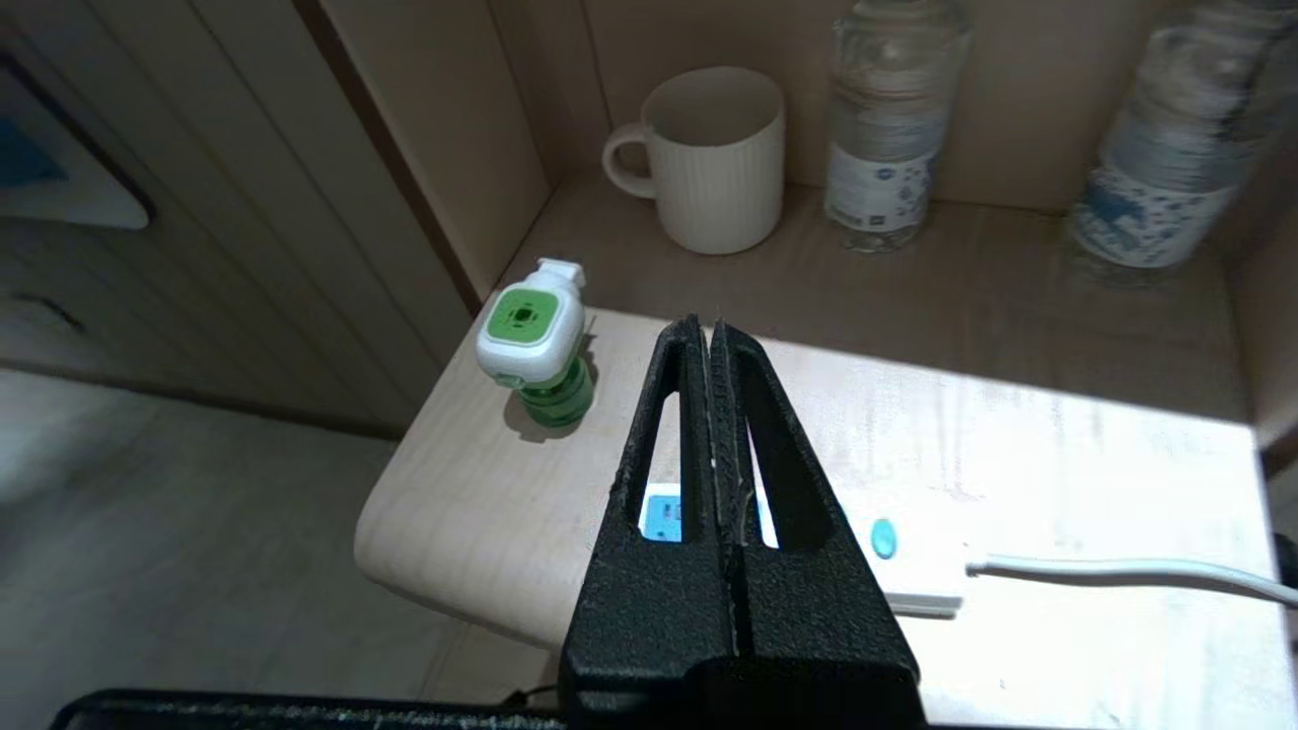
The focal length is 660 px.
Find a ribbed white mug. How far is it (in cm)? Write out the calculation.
Location: (710, 128)
Opposite edges: (652, 92), (779, 215)
Apparent span = √((779 - 652)² + (215 - 92)²) = 177 px
True span ≈ 11.7 cm
Distance from the camera = focal length · true span / apparent span = 660 · 11.7 / 177 = 43.6 cm
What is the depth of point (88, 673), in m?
1.106
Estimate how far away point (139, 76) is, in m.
0.648
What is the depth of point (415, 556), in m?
0.363
